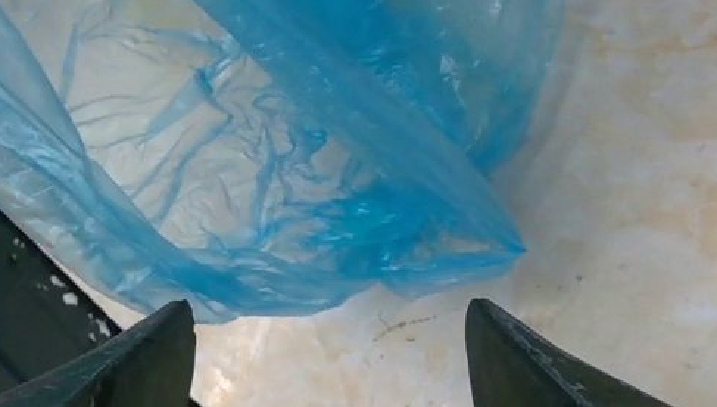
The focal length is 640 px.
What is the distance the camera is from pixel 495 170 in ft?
0.965

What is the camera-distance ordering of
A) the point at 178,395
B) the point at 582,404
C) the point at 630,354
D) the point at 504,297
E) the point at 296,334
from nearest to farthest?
the point at 582,404 → the point at 178,395 → the point at 630,354 → the point at 504,297 → the point at 296,334

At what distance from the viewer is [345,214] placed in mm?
293

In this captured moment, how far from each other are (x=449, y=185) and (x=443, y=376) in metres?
0.091

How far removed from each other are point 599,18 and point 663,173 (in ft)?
0.254

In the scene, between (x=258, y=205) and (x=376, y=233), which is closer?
(x=376, y=233)

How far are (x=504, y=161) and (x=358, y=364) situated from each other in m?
0.116

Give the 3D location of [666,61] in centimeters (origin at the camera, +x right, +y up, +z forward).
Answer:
(13.2, 6.1, 27.7)

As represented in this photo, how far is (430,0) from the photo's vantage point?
12.15 inches

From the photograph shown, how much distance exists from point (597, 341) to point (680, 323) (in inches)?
1.28

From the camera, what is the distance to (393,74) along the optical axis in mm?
306

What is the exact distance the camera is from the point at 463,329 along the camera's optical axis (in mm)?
283

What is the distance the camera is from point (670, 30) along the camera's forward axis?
27.9 cm

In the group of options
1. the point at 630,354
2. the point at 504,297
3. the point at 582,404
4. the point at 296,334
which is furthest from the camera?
the point at 296,334

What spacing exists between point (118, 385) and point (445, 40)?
0.815ft

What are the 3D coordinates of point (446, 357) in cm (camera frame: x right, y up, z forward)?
(3.9, -6.9, 28.3)

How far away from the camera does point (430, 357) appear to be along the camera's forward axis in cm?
28.5

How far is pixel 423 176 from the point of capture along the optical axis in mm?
236

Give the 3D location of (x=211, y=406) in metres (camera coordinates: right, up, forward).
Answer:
(-0.076, -0.104, 0.322)

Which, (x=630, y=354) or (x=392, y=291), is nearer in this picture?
(x=630, y=354)

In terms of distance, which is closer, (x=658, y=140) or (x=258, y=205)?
(x=658, y=140)

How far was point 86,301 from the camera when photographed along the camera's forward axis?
36.6 centimetres

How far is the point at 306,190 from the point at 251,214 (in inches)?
1.38
